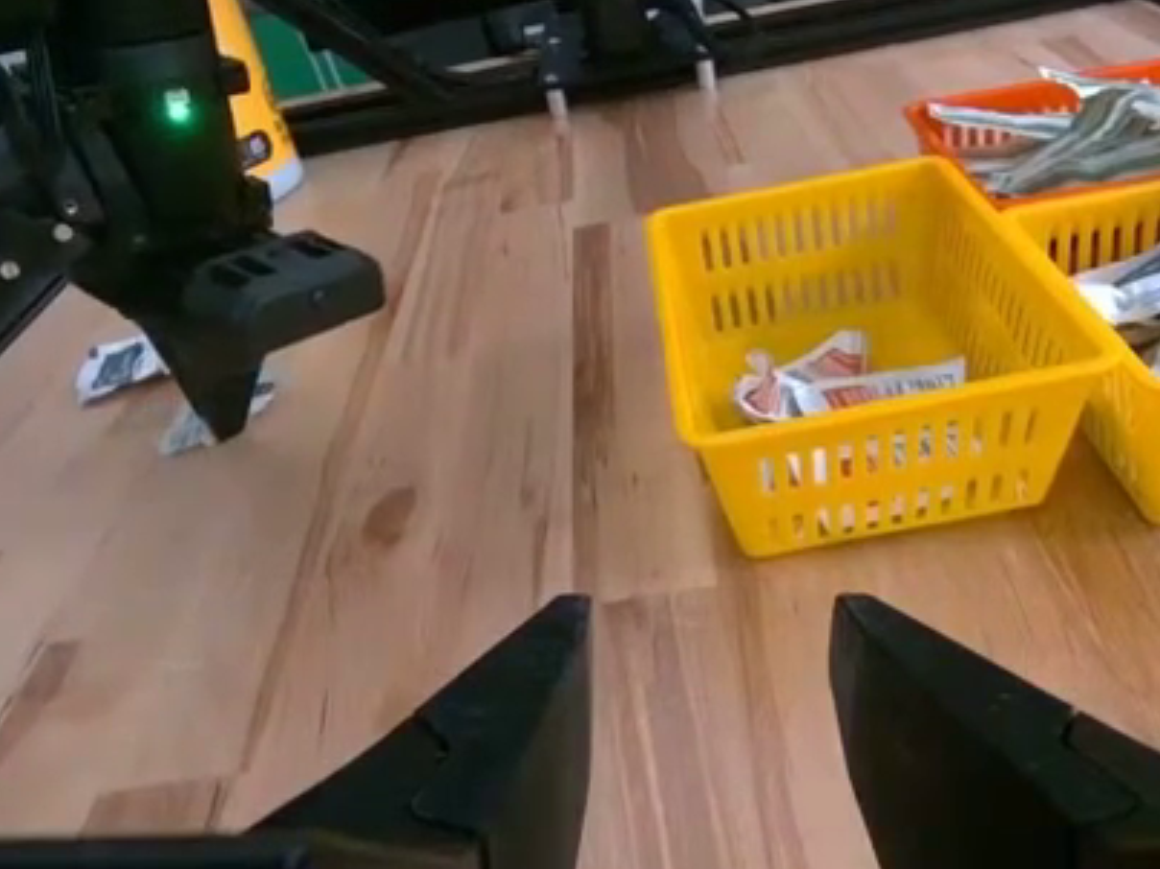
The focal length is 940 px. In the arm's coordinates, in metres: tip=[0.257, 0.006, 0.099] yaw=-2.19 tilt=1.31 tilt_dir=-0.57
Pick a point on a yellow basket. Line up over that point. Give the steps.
Yellow basket: pixel (893, 355)
Where the gripper would land: below the image
Error right in the image ≈ 0.067 m
Error up in the image ≈ 0.233 m
Image right, in the arm's axes = (cos(yaw), sin(yaw)) = (cos(-2.19), sin(-2.19)) = (-0.580, -0.814)
Image up, in the arm's axes = (-sin(yaw), cos(yaw)) = (0.814, -0.580)
Move = error right · image right + error up · image up = 0.067 · (-0.580, -0.814) + 0.233 · (0.814, -0.580) = (0.151, -0.190) m
Target = tip + move = (0.257, 0.006) + (0.151, -0.190) = (0.408, -0.184) m
Distance to move = √(0.151² + (-0.190)²) = 0.243 m
Already lined up (within 0.02 m)? 0.243 ≥ 0.02, so no
